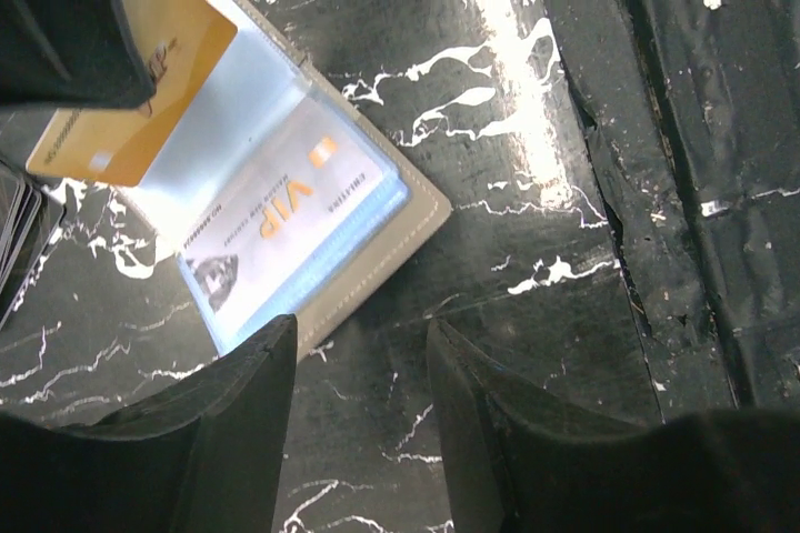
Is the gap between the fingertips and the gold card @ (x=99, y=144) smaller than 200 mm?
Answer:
yes
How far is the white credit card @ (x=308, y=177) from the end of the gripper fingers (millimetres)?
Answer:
I estimate 67 mm.
